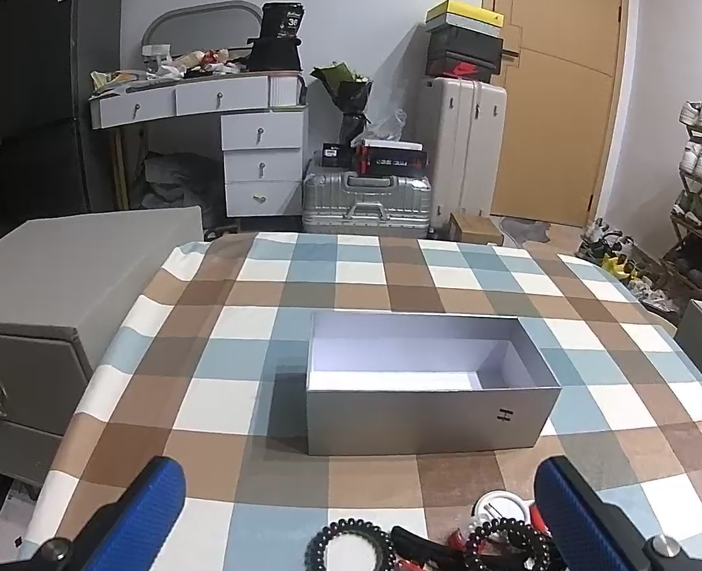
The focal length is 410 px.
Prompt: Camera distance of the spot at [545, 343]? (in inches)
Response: 16.6

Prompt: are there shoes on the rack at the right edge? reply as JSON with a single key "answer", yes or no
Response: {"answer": "yes"}

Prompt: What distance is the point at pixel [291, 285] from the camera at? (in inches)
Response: 20.0

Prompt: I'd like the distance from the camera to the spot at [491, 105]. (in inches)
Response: 59.7

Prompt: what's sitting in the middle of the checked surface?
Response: It's an open, empty grey box.

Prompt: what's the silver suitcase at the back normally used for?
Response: packing things for travel

